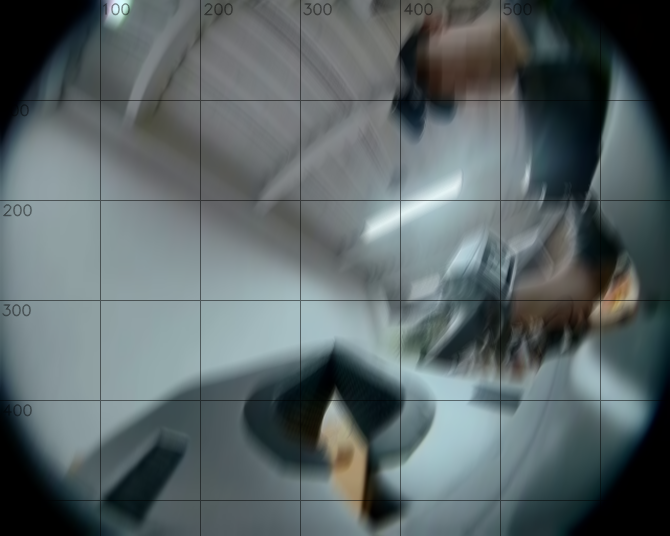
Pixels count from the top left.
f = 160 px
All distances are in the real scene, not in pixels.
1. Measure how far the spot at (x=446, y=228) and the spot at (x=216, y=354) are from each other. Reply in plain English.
It comes to 10.4 ft.
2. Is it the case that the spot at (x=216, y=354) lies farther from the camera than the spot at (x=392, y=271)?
No.
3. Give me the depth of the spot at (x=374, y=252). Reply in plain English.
It's 8.4 ft away.
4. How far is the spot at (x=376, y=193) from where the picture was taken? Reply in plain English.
Its depth is about 5.3 ft.
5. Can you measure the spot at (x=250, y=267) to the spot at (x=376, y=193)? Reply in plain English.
I get 4.7 ft.
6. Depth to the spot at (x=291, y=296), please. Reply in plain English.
It's about 4.6 ft away.
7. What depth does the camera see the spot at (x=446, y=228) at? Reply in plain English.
It's roughly 7.3 ft from the lens.
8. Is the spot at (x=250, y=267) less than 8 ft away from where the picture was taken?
Yes.
